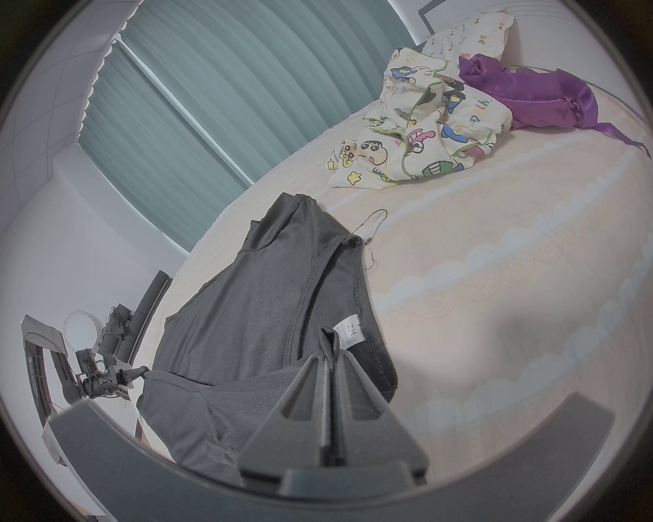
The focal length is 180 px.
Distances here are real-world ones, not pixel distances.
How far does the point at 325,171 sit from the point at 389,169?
22.3cm

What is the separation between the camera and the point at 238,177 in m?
1.476

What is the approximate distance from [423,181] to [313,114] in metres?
1.435

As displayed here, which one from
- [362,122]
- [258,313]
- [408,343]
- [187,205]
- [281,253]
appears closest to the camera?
[408,343]

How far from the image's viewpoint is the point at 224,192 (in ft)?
5.157

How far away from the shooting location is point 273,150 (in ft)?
4.335

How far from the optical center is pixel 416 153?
0.480 ft

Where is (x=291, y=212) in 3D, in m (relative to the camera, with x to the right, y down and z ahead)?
(-0.051, -0.072, 0.254)

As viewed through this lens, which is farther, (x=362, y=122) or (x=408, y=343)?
(x=362, y=122)

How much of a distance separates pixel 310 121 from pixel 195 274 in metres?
1.345

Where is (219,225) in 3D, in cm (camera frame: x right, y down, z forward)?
(-63.9, -21.3, 94.3)

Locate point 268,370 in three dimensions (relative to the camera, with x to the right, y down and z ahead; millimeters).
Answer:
(-48, 92, 129)

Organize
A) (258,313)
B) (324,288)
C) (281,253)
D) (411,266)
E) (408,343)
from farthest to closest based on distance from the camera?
(281,253) → (258,313) → (324,288) → (411,266) → (408,343)

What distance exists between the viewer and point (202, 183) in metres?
1.476

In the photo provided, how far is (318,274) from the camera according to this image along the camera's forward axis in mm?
157

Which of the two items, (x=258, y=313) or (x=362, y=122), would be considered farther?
(x=362, y=122)

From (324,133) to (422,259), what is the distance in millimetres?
1074

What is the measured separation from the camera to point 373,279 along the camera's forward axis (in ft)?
0.435

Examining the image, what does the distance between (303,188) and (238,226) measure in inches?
11.30

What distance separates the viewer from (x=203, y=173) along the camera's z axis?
1.403 metres

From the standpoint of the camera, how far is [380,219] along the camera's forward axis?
6.63 inches

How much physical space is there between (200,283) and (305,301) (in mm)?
414

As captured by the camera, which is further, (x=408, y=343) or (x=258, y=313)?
(x=258, y=313)
